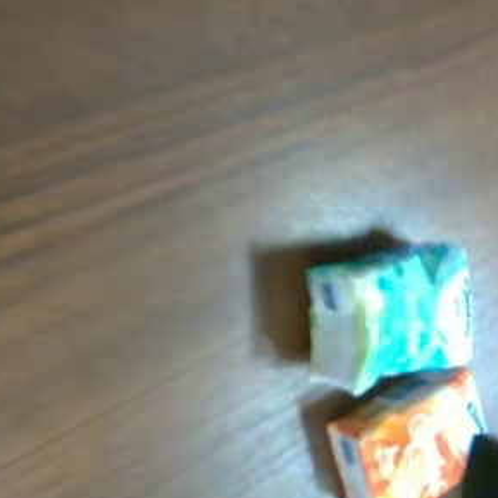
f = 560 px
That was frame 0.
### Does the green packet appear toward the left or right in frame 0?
right

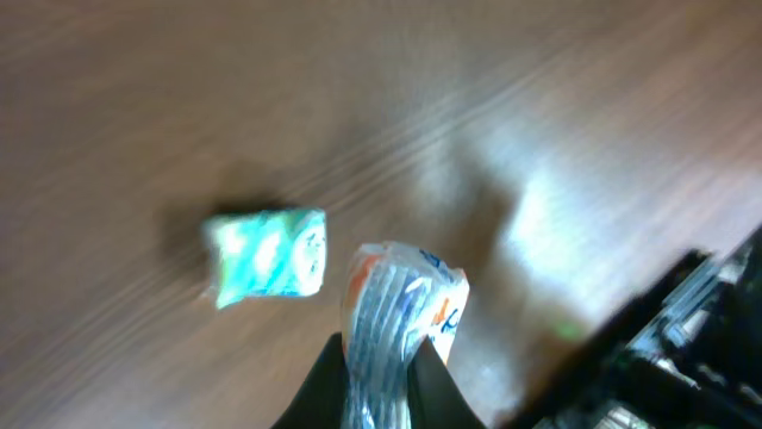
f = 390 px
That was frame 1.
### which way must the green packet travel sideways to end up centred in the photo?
right

